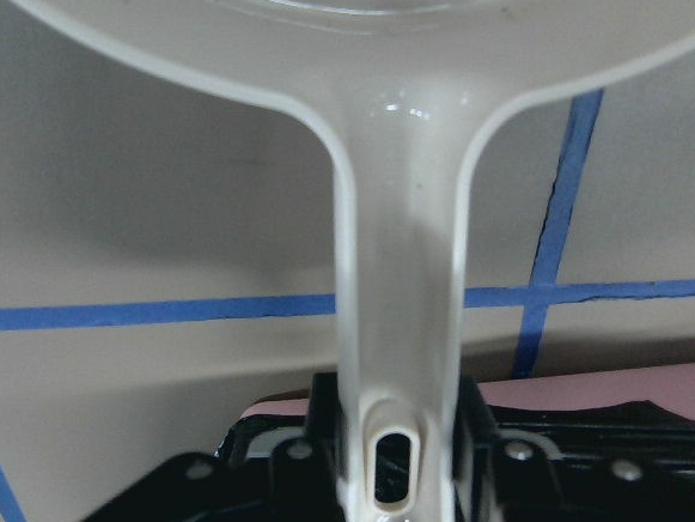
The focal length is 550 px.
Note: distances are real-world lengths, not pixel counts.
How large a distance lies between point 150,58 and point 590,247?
6.52 inches

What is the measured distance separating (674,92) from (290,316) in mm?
155

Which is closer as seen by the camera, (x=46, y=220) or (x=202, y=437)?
(x=46, y=220)

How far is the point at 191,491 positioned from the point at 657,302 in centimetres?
20.2

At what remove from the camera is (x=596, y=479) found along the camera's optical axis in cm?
9.5

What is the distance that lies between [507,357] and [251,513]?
159mm

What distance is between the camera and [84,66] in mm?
164

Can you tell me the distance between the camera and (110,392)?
215 millimetres

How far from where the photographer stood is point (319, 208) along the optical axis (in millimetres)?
191

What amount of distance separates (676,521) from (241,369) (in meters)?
0.16

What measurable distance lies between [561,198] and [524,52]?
0.07m

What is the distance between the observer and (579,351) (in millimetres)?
230

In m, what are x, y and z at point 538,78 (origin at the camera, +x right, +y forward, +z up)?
(0.046, 0.132, 0.044)

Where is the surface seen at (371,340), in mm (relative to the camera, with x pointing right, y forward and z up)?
(6, 149, -22)

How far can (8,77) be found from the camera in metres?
0.16

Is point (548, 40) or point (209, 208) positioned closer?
point (548, 40)

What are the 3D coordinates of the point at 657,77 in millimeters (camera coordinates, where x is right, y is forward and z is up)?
(103, 183, 61)

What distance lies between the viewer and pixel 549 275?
21.3cm

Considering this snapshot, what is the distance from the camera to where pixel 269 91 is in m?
0.13

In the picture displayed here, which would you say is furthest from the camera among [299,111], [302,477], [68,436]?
[68,436]

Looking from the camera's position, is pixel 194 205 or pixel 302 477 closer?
pixel 302 477

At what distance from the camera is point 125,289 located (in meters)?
0.20

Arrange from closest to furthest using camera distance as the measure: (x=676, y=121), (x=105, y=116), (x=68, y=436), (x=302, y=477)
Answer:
1. (x=302, y=477)
2. (x=105, y=116)
3. (x=676, y=121)
4. (x=68, y=436)
